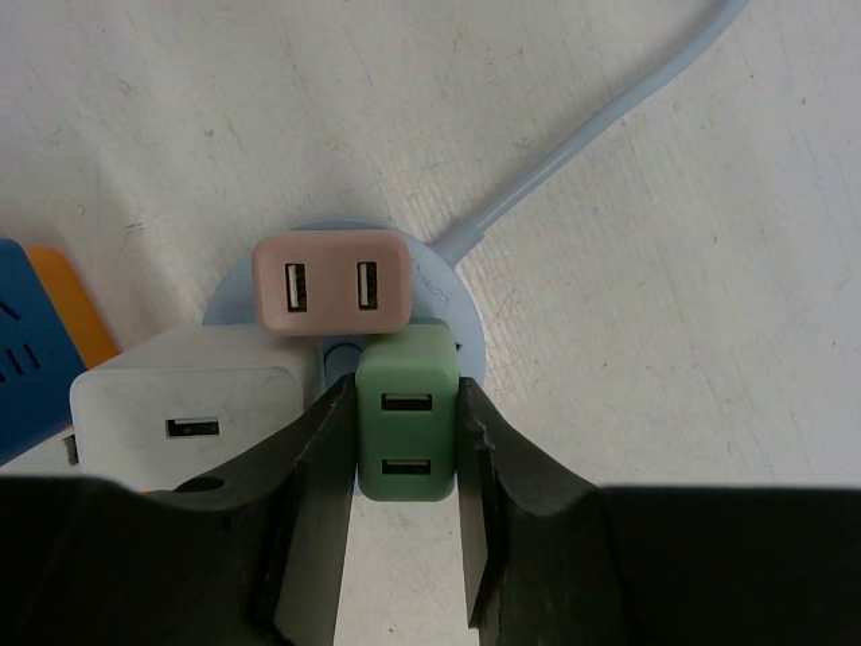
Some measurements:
In a mirror-image copy of this photo, is the blue cube socket to the right or left of the white charger @ (183, 403)? Right
A guess about which side of the pink charger @ (324, 283) the blue cube socket is on turned out incorrect. Which side was guessed, left or right? Right
Is the green charger plug's pixel column index in the image lower than the white charger @ (183, 403)'s? No
With pixel rows counted downward from the top edge, which has the smaller row number, the pink charger @ (324, 283) or the white charger @ (183, 403)? The pink charger
